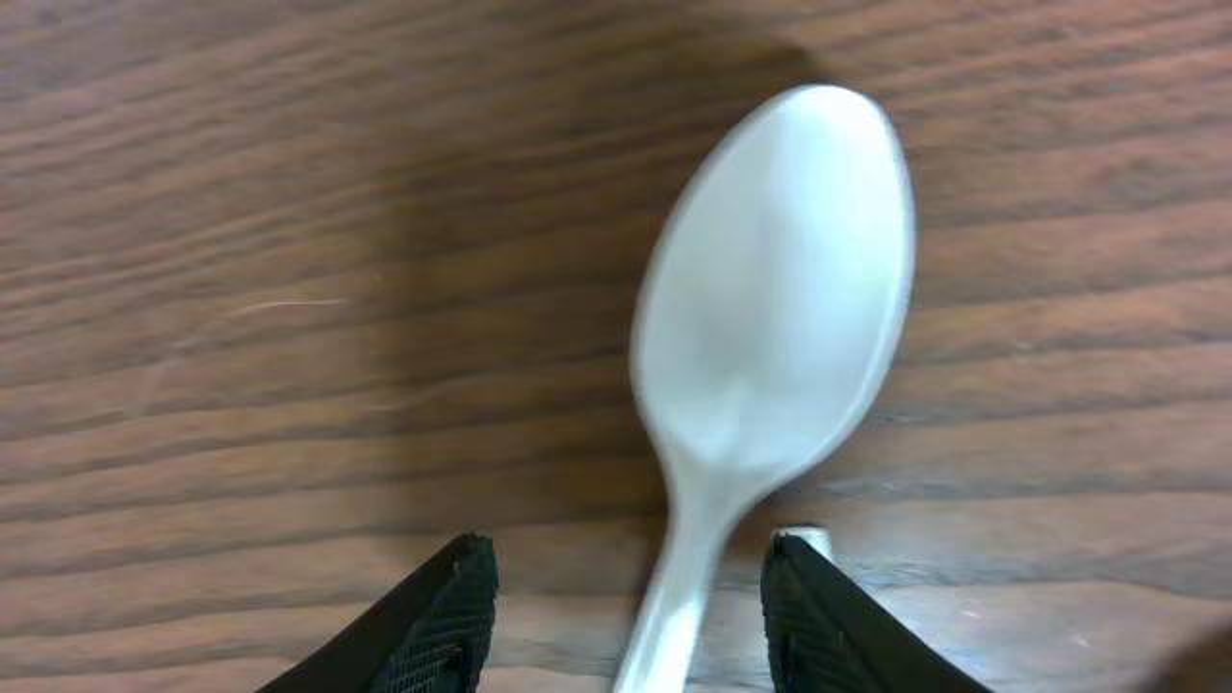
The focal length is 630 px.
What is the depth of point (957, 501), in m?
0.103
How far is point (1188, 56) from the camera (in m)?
0.094
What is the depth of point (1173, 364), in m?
0.098
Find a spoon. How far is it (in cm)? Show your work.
Location: (776, 287)
Edge pixels: (632, 358), (850, 430)
Size in pixels = √((850 − 632)² + (430 − 358)²) = 230 px
True size ≈ 3.8 cm
Depth = focal length × true size ÷ size in pixels = 630 × 3.8 ÷ 230 = 10.4 cm
